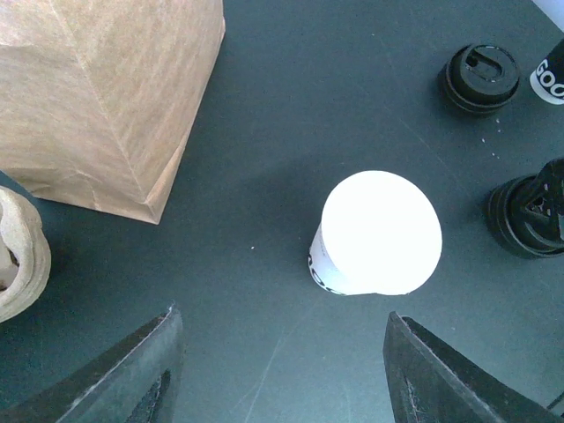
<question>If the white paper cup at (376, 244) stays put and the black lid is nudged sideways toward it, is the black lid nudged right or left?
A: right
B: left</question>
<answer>B</answer>
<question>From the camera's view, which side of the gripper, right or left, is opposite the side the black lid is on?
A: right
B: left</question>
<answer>B</answer>
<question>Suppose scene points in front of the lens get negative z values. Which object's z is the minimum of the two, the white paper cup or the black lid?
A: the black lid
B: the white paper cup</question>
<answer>A</answer>
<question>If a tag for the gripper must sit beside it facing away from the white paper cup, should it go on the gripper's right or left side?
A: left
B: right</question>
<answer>A</answer>
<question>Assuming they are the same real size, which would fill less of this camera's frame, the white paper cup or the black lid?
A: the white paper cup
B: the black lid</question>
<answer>B</answer>
